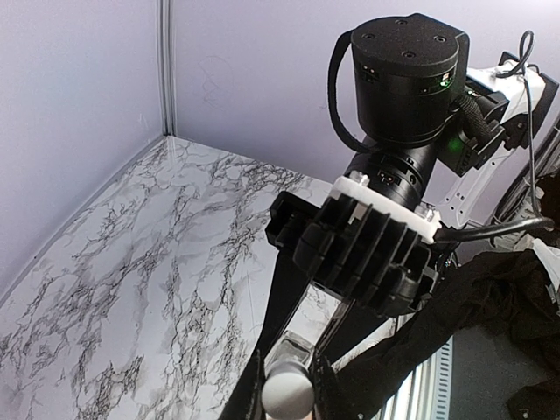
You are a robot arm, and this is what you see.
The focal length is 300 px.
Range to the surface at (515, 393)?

39.5 cm.

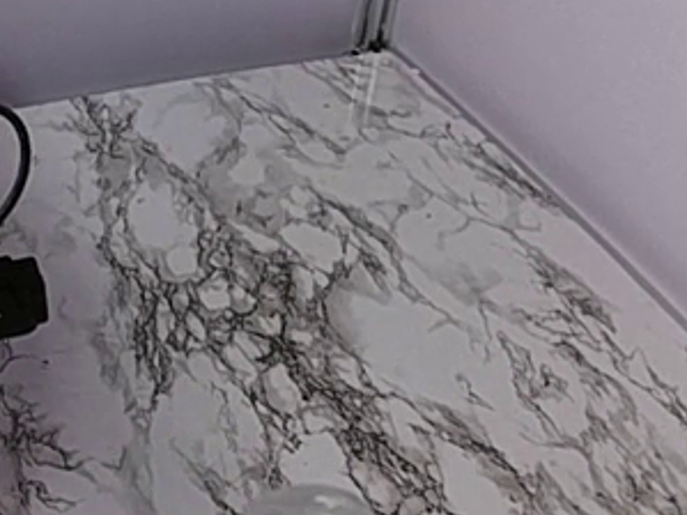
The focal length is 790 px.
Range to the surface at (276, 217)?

63.1 cm.

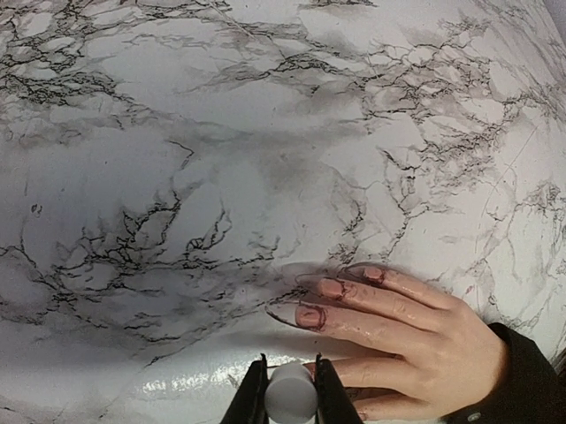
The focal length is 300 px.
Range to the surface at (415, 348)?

14.4 cm.

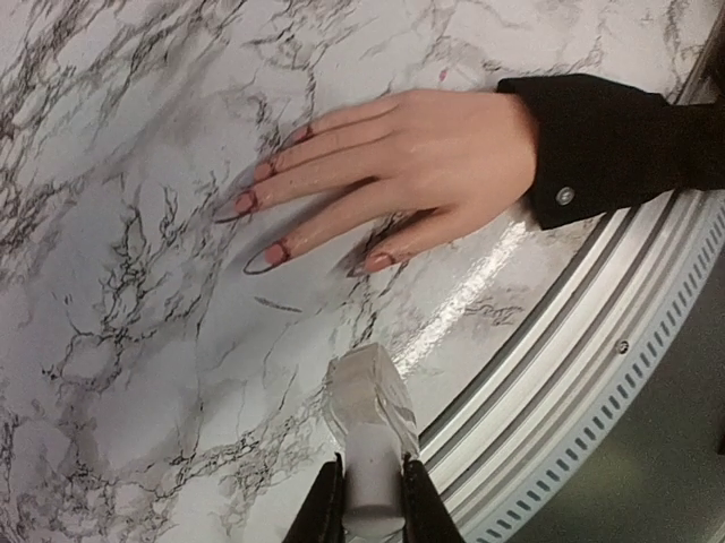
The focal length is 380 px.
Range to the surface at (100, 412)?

21.2 cm.

